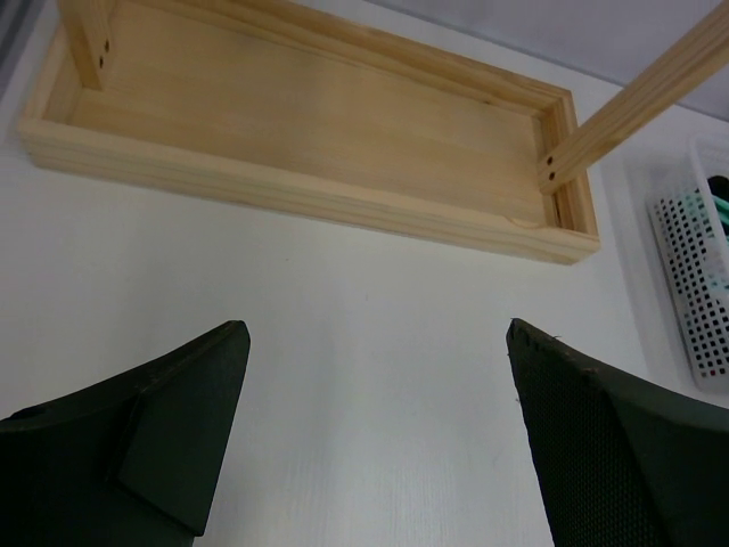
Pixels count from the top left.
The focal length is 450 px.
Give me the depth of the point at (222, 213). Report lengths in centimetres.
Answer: Its depth is about 42.4 centimetres.
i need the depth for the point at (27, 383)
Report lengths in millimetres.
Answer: Its depth is about 327 millimetres.
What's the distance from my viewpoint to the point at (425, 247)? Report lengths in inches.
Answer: Approximately 19.1 inches.
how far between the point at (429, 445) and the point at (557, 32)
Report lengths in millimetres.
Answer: Straight line: 637 millimetres.
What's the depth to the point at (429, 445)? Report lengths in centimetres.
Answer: Roughly 40.7 centimetres.
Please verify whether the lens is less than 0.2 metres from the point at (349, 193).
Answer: no
